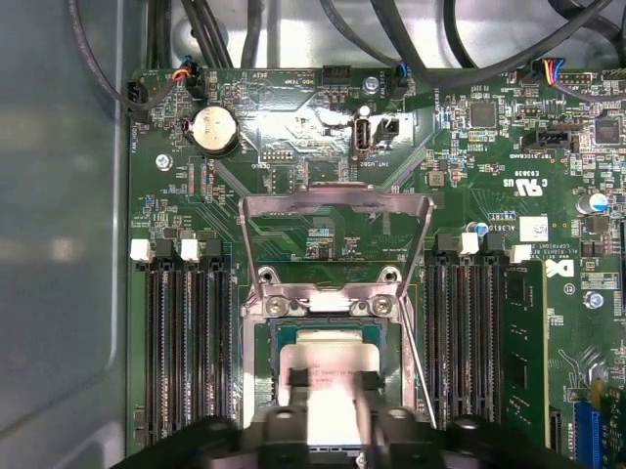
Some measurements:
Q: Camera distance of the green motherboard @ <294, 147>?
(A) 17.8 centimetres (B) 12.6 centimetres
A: A
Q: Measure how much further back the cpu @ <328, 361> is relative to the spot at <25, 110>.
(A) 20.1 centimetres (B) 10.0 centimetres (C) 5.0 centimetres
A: C
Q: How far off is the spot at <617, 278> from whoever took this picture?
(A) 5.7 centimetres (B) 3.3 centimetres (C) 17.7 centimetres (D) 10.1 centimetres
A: C
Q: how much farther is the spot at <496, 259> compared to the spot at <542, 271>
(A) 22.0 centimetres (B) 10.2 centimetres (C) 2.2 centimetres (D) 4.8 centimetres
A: C
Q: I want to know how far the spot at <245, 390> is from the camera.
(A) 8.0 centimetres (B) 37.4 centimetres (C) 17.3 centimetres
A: C
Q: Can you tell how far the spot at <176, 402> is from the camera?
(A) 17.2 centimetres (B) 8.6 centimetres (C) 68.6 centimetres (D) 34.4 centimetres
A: A
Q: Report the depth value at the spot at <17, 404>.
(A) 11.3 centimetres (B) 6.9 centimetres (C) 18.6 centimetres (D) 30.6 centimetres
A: A
